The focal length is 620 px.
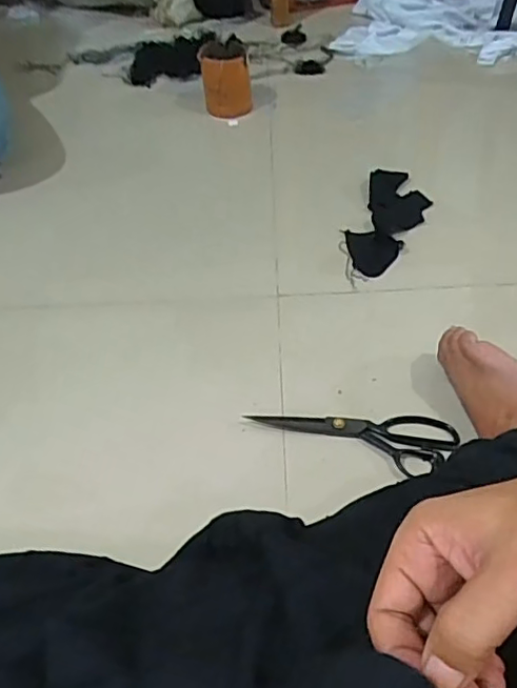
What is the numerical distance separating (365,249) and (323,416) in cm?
28.9

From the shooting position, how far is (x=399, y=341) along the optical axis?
2.433 feet

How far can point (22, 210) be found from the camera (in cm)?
99.9

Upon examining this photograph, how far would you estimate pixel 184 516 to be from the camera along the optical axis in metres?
0.613

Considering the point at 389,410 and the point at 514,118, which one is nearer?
the point at 389,410

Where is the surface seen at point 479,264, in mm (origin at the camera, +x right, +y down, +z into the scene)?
(305, -109, 837)

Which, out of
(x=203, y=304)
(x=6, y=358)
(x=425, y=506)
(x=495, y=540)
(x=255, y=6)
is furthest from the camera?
(x=255, y=6)

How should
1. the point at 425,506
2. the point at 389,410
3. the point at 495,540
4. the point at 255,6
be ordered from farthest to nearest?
the point at 255,6
the point at 389,410
the point at 425,506
the point at 495,540

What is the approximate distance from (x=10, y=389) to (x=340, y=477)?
37.9cm

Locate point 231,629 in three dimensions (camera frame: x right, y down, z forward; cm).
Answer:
(-1.8, 18.4, 38.4)

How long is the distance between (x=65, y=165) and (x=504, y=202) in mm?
998

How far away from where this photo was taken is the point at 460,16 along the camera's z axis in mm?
1277

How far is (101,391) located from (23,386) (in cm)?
8.4

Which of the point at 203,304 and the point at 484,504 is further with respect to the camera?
the point at 203,304

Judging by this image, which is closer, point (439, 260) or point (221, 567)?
point (221, 567)

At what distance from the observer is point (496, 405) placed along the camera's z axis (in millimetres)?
594

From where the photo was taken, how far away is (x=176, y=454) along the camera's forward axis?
26.01 inches

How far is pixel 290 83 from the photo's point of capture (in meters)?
1.172

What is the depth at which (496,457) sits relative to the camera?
525 millimetres

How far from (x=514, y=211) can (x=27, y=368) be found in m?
1.232

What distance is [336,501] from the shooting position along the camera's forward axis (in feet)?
2.005

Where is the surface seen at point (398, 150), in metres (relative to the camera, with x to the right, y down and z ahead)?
(0.301, -0.410, 1.335)

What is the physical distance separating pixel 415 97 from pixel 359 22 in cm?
22.2
